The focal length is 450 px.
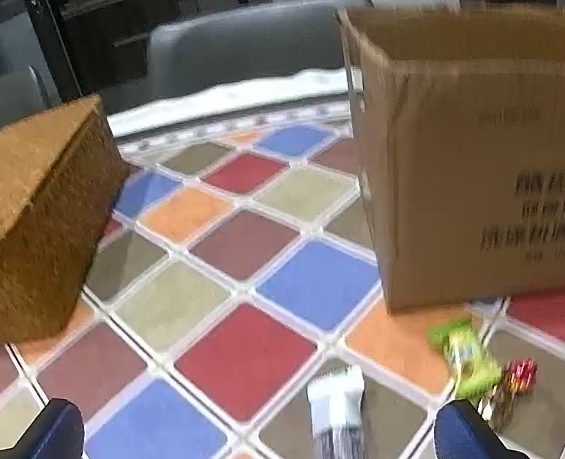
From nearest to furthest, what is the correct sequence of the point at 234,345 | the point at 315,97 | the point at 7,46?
the point at 234,345 → the point at 315,97 → the point at 7,46

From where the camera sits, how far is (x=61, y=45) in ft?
4.38

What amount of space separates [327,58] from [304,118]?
0.652 feet

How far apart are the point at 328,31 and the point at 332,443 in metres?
0.60

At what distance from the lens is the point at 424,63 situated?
0.994 ft

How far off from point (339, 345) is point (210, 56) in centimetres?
53.7

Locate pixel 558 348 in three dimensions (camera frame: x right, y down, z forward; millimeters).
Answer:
(164, 65, 222)

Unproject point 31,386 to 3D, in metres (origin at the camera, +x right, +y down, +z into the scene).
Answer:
(-0.172, 0.104, 0.261)

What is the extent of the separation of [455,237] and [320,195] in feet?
0.55

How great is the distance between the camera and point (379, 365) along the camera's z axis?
0.24 m

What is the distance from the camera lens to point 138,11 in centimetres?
290.4

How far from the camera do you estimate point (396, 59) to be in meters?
0.30

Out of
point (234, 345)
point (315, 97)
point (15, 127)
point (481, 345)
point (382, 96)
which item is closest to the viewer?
point (382, 96)

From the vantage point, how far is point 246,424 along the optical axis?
222mm

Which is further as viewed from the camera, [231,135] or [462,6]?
[231,135]

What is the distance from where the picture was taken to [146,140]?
54.5cm

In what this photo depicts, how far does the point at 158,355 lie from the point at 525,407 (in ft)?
0.72

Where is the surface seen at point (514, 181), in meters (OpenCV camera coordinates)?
(0.114, -0.026, 0.200)

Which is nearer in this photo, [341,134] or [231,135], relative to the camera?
[341,134]

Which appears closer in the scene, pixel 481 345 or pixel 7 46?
pixel 481 345

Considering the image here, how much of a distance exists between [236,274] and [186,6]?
4.737ft

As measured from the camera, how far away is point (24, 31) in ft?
4.28

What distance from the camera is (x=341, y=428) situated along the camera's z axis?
0.20 m
